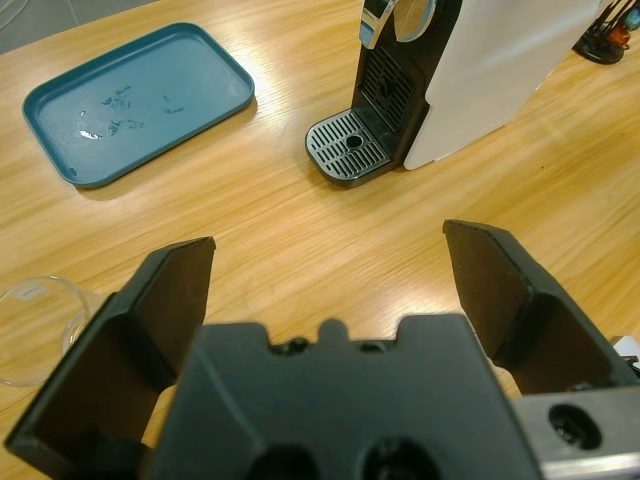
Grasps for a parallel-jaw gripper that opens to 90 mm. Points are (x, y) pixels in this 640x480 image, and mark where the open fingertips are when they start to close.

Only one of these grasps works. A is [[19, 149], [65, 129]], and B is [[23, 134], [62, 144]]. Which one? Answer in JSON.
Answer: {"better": "A", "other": "slips"}

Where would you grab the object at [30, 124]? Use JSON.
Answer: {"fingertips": [[29, 147], [57, 131]]}

